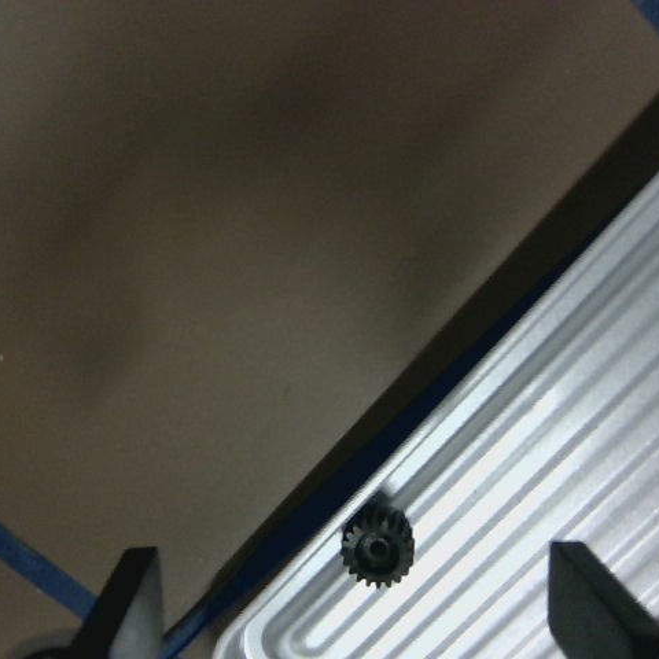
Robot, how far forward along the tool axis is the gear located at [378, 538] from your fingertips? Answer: Approx. 2.8 cm.
